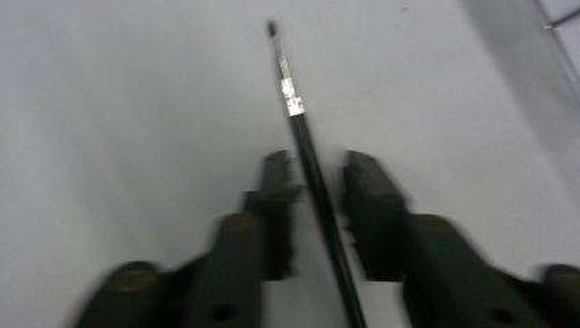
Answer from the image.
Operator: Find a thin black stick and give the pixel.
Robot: <305, 137>
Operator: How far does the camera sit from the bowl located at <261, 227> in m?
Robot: Not in view
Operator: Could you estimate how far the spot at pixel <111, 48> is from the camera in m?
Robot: 0.110
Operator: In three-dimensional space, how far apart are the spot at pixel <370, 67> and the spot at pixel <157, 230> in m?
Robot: 0.099
